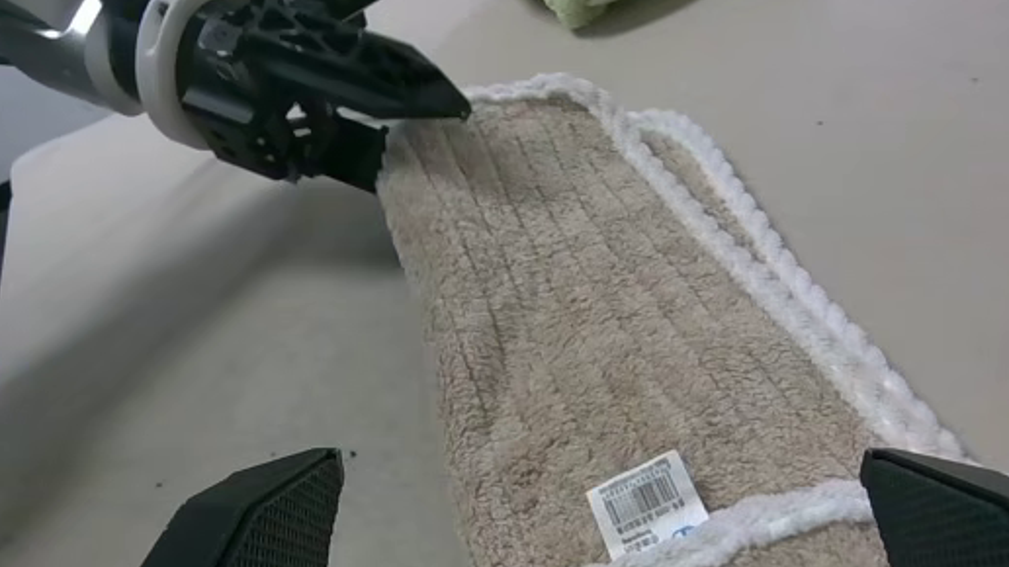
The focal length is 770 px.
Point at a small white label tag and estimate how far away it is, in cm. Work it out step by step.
Pixel: (650, 505)
Endpoints: (601, 527), (694, 485)
Size in pixels = √((694 - 601)² + (527 - 485)²) = 102 px
Physical size ≈ 2.5 cm
Distance from the camera = focal length × physical size / size in pixels = 770 × 2.5 / 102 = 18.9 cm
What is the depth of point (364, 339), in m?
0.27
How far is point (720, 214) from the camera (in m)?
0.26
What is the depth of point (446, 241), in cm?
27.7
